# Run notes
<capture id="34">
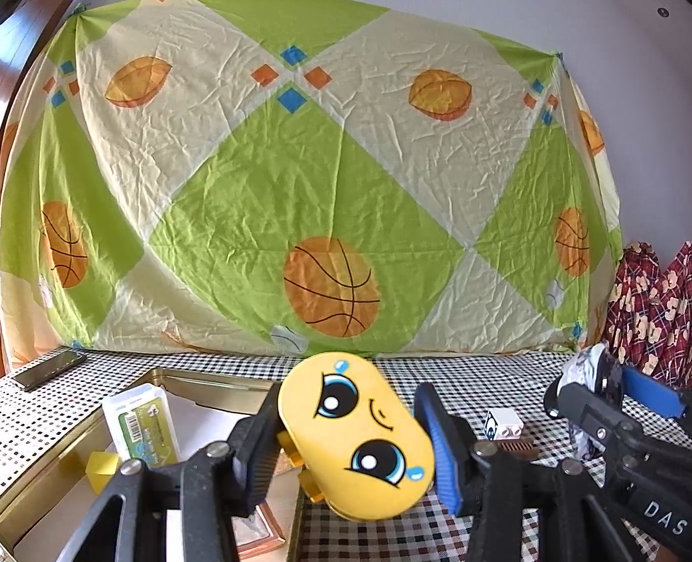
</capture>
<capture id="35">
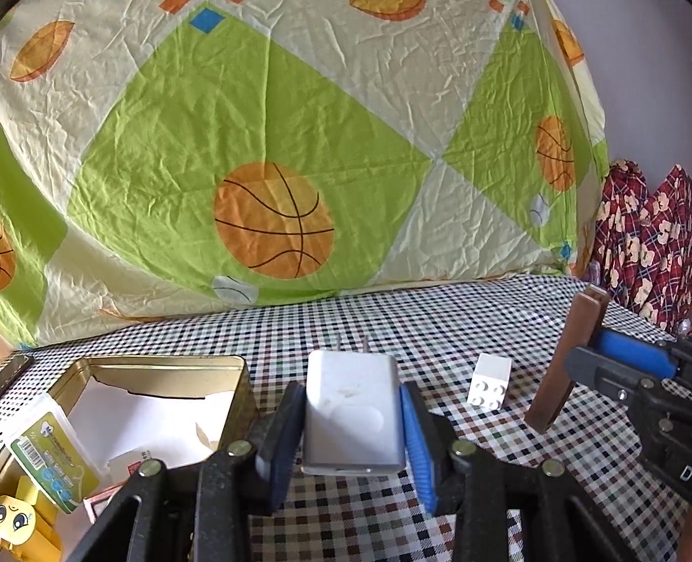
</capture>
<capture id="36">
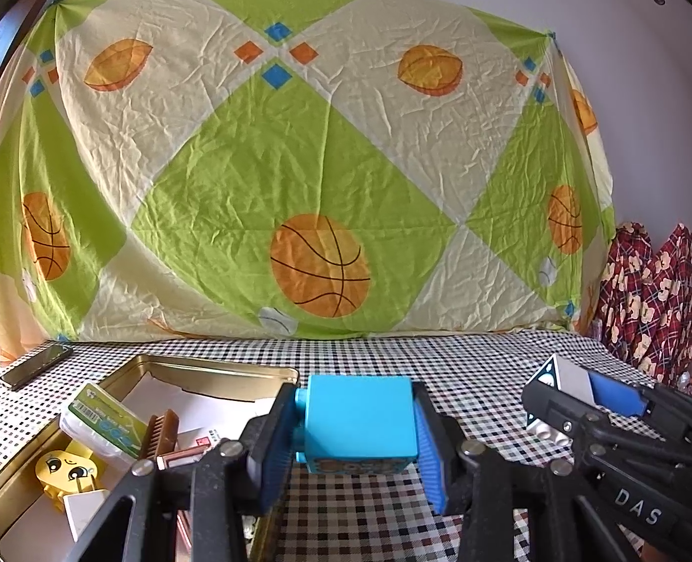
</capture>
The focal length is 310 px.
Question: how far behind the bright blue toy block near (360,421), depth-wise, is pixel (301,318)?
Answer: 38.4 cm

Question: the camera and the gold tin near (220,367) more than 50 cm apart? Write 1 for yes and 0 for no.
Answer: 0

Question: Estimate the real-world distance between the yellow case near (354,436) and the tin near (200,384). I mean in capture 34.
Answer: 28.4 cm

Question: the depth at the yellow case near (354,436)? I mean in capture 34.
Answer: 8.5 cm

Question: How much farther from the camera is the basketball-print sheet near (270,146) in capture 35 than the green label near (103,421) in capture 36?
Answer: 19.0 cm

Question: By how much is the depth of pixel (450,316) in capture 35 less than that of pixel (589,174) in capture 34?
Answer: 17.3 cm

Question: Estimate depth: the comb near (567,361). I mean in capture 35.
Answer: 11.8 cm

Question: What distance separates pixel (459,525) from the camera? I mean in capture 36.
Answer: 15.0 cm

